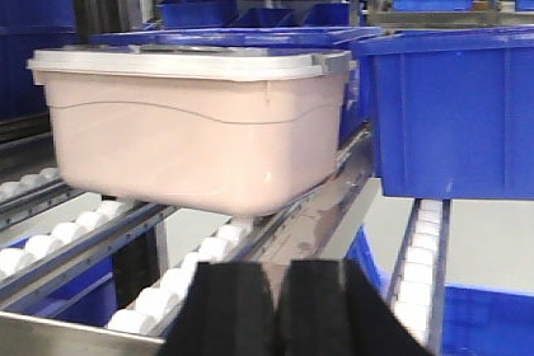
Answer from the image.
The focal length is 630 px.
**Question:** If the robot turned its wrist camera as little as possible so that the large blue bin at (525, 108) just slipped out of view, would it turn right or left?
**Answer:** left

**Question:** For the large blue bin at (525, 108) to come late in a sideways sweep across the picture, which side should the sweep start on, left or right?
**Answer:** left

